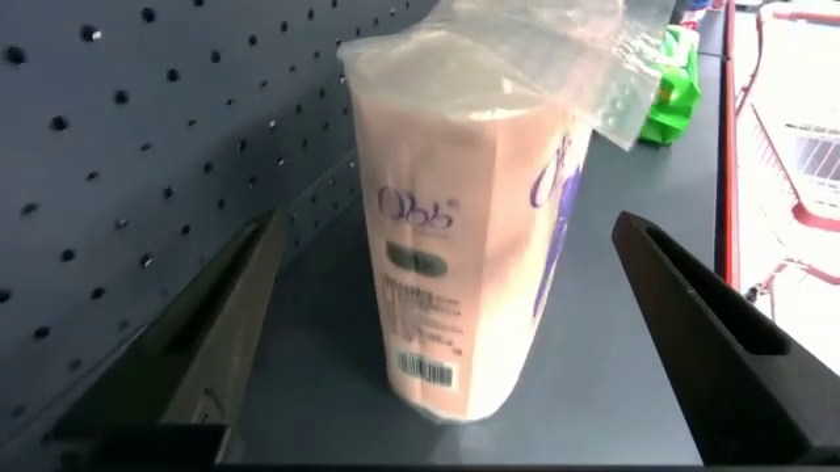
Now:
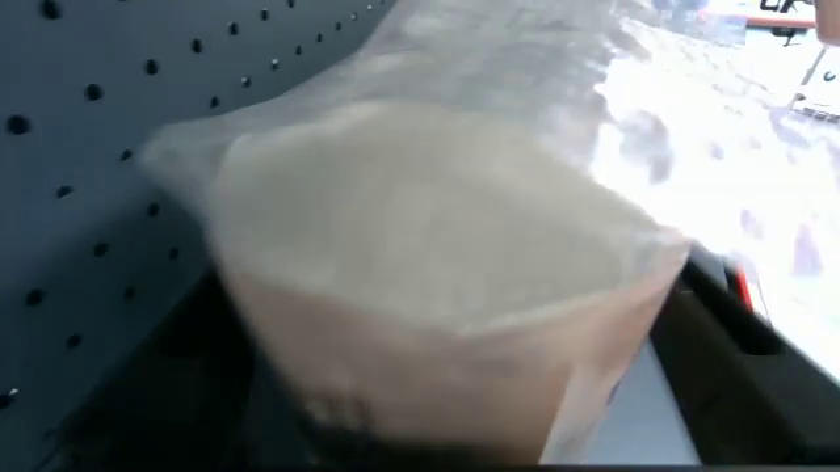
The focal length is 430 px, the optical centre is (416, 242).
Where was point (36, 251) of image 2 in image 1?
[210, 137]
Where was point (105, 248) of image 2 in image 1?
[243, 145]
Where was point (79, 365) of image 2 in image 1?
[221, 221]
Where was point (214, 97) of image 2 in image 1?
[316, 52]
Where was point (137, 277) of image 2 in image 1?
[258, 170]
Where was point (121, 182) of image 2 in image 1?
[257, 102]
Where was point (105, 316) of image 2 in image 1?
[238, 192]
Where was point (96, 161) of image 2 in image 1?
[246, 85]
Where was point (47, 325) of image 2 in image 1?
[210, 188]
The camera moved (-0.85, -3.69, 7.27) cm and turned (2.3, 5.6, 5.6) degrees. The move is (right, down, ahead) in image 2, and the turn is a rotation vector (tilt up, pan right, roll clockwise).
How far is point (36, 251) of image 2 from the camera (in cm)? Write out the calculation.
In image 1: (210, 137)
Lens distortion: small
With the camera's turn undone = (210, 137) rotated by (-2.3, -5.6, -5.6) degrees = (149, 173)
Disparity in x = 149 - 36 = 113 px
Pixels from centre = 149 - 416 = -267 px
Depth = (focal length * move right - pixels from centre * move ahead) / disparity = (430 * (-0.85) - (-267) * 7.27) / 113 = (-365.5 - (-1941.09)) / 113 = 1575.59 / 113 = 13.9 cm
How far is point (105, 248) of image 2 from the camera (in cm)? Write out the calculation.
In image 1: (243, 145)
Lens distortion: small
With the camera's turn undone = (243, 145) rotated by (-2.3, -5.6, -5.6) degrees = (185, 179)
Disparity in x = 185 - 105 = 80 px
Pixels from centre = 185 - 416 = -231 px
Depth = (focal length * move right - pixels from centre * move ahead) / disparity = (430 * (-0.85) - (-231) * 7.27) / 80 = (-365.5 - (-1679.37)) / 80 = 1313.87 / 80 = 16.4 cm
